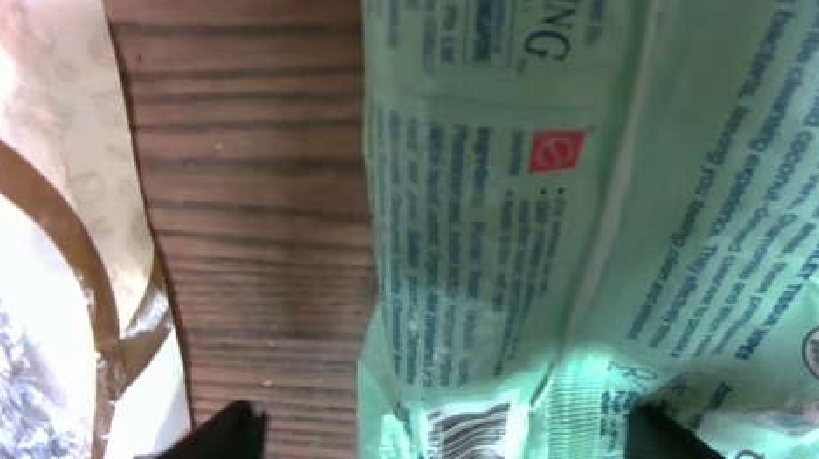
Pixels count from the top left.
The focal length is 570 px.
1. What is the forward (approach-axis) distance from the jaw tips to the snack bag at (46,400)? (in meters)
0.008
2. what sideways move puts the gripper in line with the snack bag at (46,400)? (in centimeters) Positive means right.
-7.5
